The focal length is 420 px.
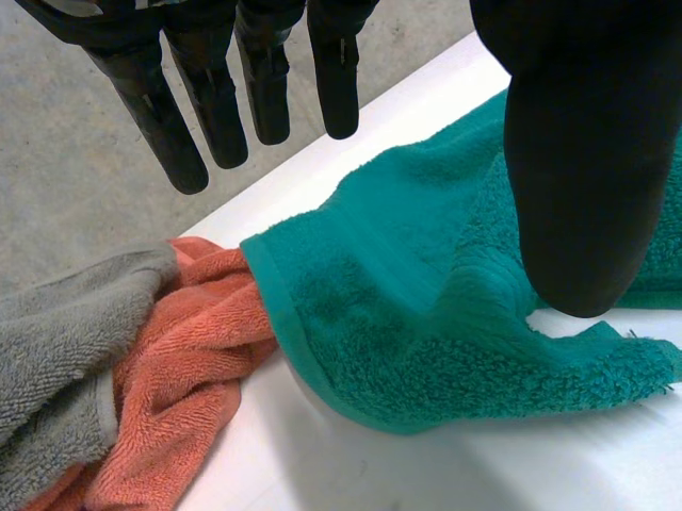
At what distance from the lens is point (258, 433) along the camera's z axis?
9.10 inches

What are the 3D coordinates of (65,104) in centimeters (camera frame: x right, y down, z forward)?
(-37.6, -21.0, 56.4)

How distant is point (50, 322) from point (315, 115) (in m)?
0.572

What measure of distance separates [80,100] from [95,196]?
13.2 cm

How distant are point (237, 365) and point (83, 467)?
90 mm

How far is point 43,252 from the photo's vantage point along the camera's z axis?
60.3 cm

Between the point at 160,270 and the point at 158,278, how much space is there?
11 millimetres

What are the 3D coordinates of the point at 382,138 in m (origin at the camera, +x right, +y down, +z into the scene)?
(0.051, -0.152, 0.530)

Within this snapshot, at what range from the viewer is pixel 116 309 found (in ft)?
0.793

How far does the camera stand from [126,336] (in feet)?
0.763

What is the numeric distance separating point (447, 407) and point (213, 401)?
5.33 inches

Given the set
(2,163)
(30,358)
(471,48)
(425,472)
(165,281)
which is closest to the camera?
(425,472)

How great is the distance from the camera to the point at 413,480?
17.0 cm

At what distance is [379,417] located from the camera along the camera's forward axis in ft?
0.612

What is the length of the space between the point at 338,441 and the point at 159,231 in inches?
21.96

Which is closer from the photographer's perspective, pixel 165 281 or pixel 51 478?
pixel 51 478

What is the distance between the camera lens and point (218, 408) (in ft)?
0.783

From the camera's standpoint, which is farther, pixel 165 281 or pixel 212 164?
pixel 212 164

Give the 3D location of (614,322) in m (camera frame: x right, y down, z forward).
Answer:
(0.122, 0.028, 0.186)

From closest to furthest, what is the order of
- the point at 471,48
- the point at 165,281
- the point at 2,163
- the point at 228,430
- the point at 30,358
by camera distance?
the point at 30,358 < the point at 228,430 < the point at 165,281 < the point at 2,163 < the point at 471,48

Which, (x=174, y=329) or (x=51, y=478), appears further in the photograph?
(x=174, y=329)

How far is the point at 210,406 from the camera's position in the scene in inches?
9.23

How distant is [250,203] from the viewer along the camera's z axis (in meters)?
0.604
